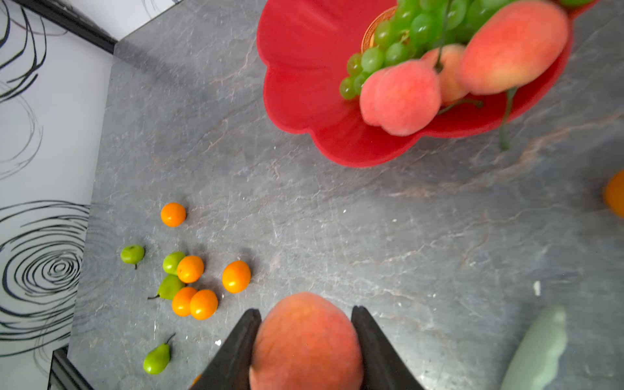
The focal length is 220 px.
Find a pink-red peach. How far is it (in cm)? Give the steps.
Pixel: (408, 98)
Edge pixels: (392, 68), (423, 127)
Size in the image = √((423 - 392)² + (127 - 68)²) = 67 px
Physical size ≈ 4.4 cm
Distance = focal length · physical size / size in the image = 220 · 4.4 / 67 = 14.4 cm
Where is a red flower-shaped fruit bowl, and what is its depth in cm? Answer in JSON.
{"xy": [310, 33], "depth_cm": 24.1}
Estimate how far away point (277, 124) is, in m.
0.205
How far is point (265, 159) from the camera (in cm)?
27.5
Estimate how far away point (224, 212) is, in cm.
30.0
